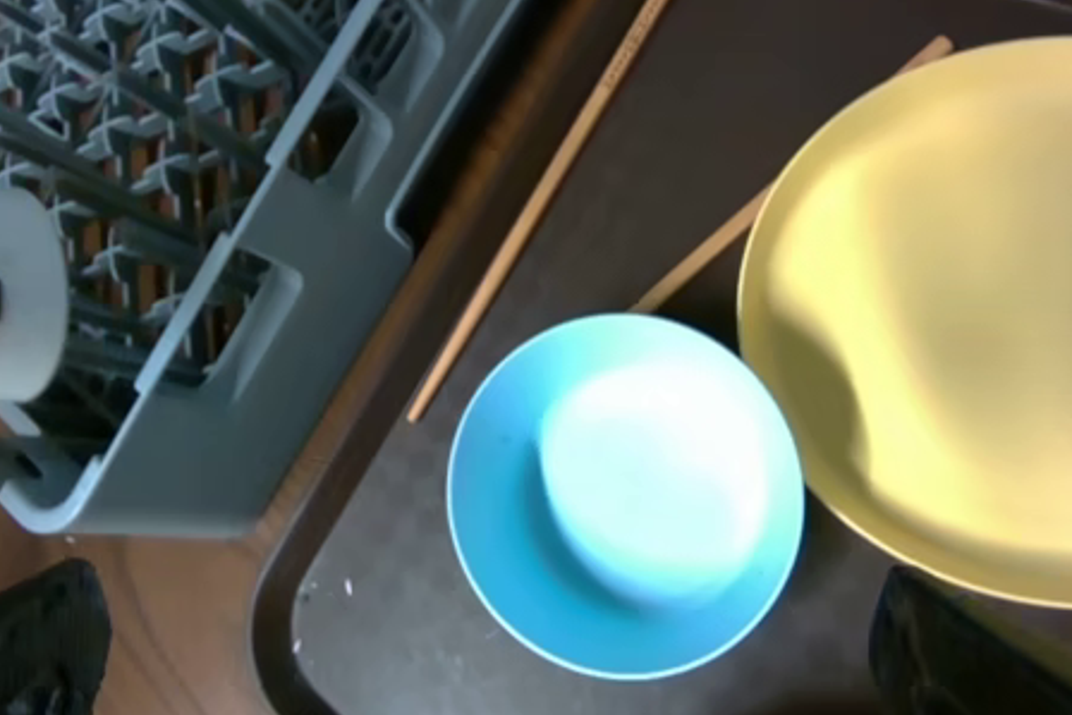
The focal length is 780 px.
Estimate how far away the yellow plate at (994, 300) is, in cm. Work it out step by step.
Actual size ≈ 18.2 cm
Opposite edges: (995, 46), (995, 591)
Size in pixels = 591 − 46 = 545 px
Distance from the camera = focal length × actual size ÷ size in pixels = 780 × 18.2 ÷ 545 = 26.0 cm
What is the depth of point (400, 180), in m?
0.33
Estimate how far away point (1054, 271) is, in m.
0.26
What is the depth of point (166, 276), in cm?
39.9
